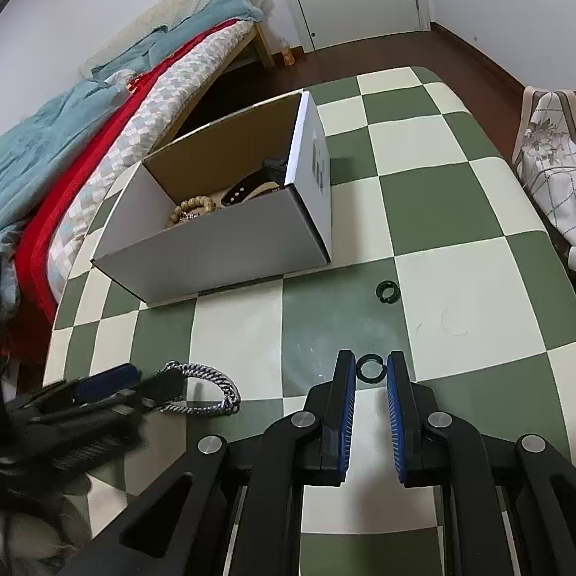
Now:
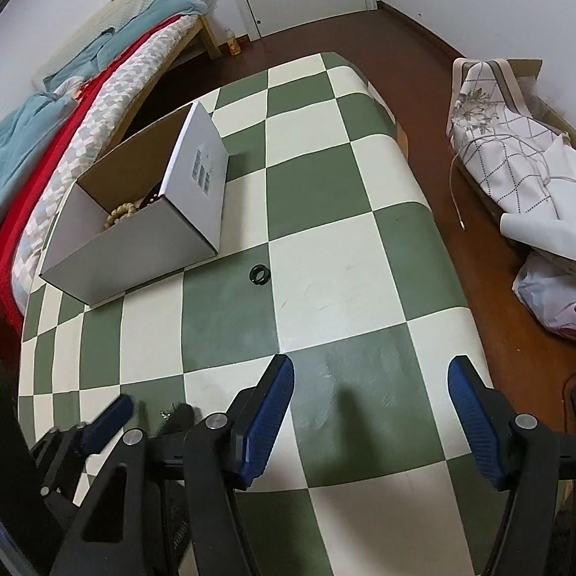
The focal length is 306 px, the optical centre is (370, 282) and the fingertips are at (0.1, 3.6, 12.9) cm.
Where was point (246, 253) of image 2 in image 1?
[366, 266]
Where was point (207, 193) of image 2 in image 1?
[322, 193]
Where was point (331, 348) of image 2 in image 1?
[474, 378]
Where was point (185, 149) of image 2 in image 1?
[306, 138]
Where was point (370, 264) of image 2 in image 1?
[508, 291]
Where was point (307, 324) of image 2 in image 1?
[445, 351]
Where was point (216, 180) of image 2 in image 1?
[326, 180]
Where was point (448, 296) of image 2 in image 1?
out of view
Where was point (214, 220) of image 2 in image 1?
[327, 224]
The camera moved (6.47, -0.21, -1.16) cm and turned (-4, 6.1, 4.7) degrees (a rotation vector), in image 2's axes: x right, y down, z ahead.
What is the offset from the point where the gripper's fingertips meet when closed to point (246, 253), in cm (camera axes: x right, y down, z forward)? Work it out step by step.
In image 1: (366, 266)
Lens distortion: too large to triangulate
Depth by eye ≈ 20.6 cm
Right of the camera ≈ -8.9 cm
Down from the camera ≈ -2.1 cm
From the fingertips = (right, down, depth) − fingertips = (-8.9, -2.1, 20.6) − (0.1, 3.6, 12.9) = (-9.0, -5.7, 7.7) cm
Would closing now pinch that exact spot? no
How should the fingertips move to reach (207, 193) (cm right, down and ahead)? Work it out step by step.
In image 1: (322, 193)
Lens distortion: too large to triangulate
Depth by eye ≈ 20.0 cm
Right of the camera ≈ -12.3 cm
Down from the camera ≈ -6.7 cm
From the fingertips = (right, down, depth) − fingertips = (-12.3, -6.7, 20.0) − (0.1, 3.6, 12.9) = (-12.4, -10.3, 7.1) cm
Would closing now pinch that exact spot? no
